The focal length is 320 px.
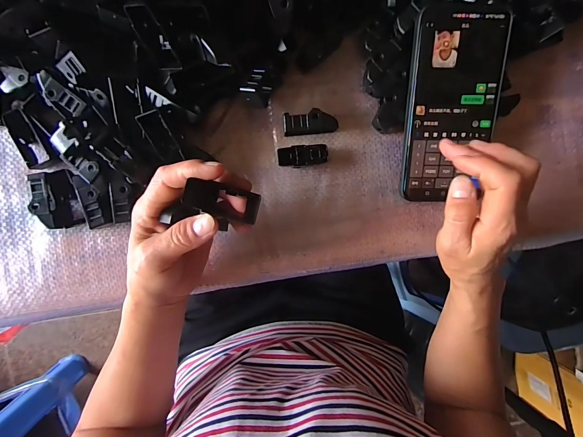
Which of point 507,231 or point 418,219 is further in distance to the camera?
point 418,219

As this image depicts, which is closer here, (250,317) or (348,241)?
(348,241)

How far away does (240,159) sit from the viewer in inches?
12.04

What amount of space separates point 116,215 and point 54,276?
86mm

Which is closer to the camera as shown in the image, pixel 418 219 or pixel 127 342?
pixel 127 342

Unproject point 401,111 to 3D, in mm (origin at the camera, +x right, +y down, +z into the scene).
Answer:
(101, -99, 296)

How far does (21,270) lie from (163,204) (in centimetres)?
17.8

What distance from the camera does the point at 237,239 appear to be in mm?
306

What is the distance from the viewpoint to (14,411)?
0.780m

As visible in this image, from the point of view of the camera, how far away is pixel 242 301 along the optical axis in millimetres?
458

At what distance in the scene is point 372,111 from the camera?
0.311 metres

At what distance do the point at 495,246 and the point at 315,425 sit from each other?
19.2cm

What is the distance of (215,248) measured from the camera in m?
0.305

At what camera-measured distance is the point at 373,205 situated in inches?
12.34

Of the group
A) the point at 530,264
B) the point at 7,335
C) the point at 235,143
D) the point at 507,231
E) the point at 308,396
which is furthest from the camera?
the point at 530,264

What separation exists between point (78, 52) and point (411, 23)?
268 mm

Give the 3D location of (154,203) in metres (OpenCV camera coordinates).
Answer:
(-0.094, -0.010, 0.221)

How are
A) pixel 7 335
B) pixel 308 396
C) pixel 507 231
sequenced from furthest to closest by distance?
1. pixel 7 335
2. pixel 308 396
3. pixel 507 231

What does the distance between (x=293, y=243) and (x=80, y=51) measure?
0.229 meters

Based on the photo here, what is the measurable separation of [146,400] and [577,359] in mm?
1003

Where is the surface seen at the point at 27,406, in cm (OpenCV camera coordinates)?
(-65.6, 46.8, 79.8)

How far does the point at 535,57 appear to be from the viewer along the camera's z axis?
313 millimetres

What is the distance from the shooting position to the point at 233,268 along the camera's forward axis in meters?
0.307
